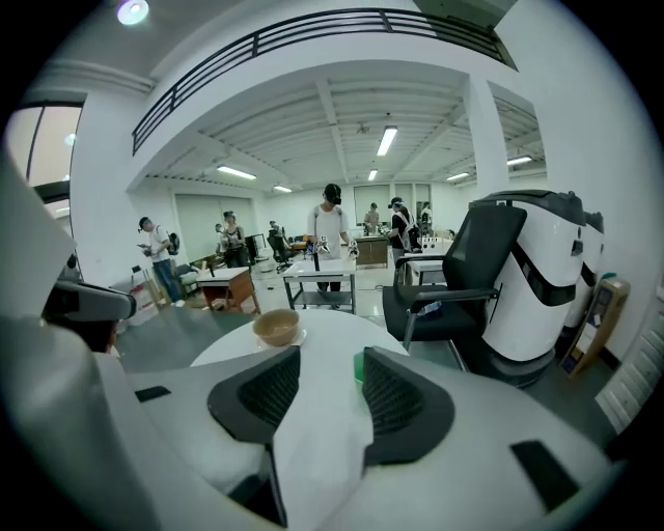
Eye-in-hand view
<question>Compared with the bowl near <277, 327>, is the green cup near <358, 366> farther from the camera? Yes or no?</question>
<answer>no</answer>
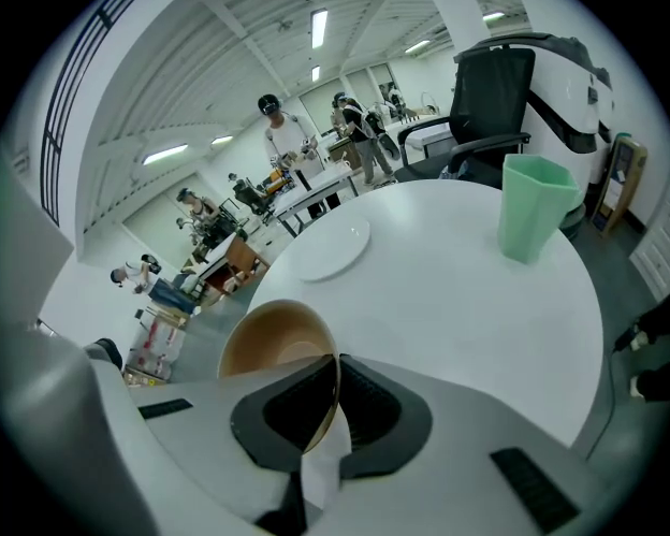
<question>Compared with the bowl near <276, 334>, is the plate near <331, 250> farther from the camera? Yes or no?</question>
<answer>yes</answer>
